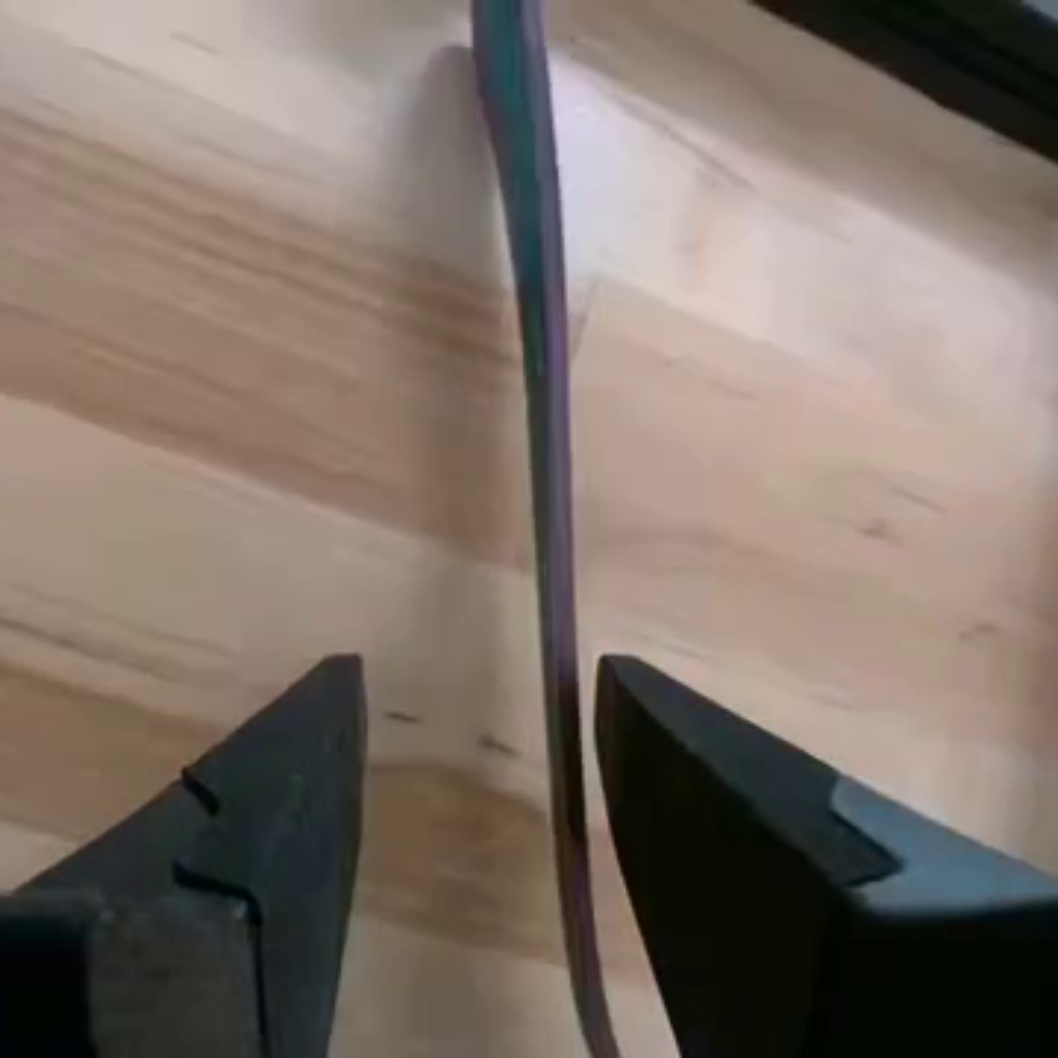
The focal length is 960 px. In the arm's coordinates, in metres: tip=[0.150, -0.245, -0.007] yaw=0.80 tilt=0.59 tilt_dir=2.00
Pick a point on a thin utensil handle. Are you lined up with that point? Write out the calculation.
Thin utensil handle: at (545, 439)
Where the gripper would land: (469, 691)
Gap right in the image ≈ 0.010 m
Gap up in the image ≈ 0.032 m
Image right, in the arm's axes = (cos(yaw), sin(yaw)) = (cos(0.80), sin(0.80)) = (0.697, 0.717)
Image up, in the arm's axes = (-sin(yaw), cos(yaw)) = (-0.717, 0.697)
Move = gap right * image right + gap up * image up = 0.010 * (0.697, 0.717) + 0.032 * (-0.717, 0.697) = (-0.016, 0.029) m
New position = tip + move = (0.150, -0.245) + (-0.016, 0.029) = (0.134, -0.216) m
Length of the move = sqrt((-0.016)^2 + 0.029^2) = 0.033 m
Lined up (within 0.02 m)? 0.033 >= 0.02, so no
